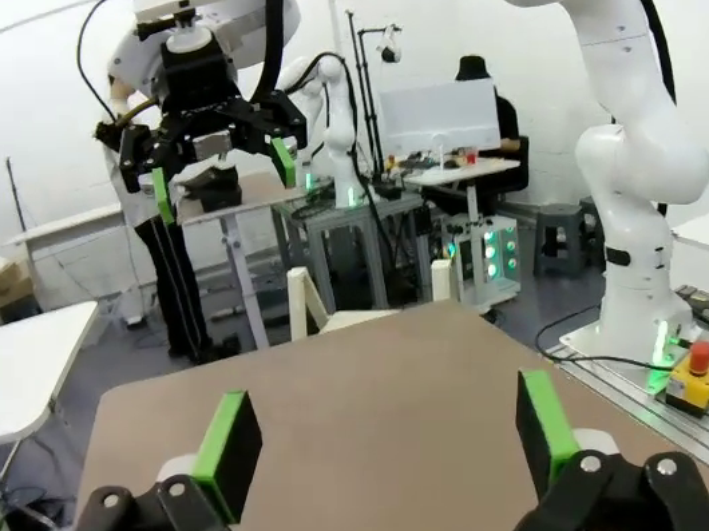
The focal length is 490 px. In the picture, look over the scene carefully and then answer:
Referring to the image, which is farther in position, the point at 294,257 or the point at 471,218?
the point at 294,257

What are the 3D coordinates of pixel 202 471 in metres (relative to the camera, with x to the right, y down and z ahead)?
(-0.039, 0.053, 0.113)

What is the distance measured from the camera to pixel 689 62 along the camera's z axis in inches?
71.50

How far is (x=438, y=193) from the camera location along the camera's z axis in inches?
120.04

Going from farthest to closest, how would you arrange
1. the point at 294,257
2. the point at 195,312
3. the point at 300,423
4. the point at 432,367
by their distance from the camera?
the point at 294,257
the point at 195,312
the point at 432,367
the point at 300,423

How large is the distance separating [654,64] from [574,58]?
9.490ft

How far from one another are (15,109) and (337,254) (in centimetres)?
291.3

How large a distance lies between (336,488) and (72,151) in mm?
3857

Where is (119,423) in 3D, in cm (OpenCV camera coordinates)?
(-32.5, 21.7, 59.1)

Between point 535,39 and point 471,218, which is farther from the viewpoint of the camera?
point 535,39

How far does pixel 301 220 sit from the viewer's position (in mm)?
2341

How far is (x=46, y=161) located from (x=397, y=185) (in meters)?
2.873

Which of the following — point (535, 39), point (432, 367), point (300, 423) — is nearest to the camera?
point (300, 423)

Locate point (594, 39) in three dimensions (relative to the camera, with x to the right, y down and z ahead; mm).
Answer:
(329, -313, 561)

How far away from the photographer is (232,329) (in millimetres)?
3055

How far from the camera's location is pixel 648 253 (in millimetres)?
649

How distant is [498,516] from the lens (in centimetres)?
37.3

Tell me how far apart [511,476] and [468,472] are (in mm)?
42

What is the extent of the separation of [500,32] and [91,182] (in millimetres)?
3552

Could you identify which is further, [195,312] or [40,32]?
[40,32]

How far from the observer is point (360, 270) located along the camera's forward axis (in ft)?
9.720

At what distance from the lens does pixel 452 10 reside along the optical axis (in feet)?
13.065

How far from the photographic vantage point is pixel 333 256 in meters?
3.013
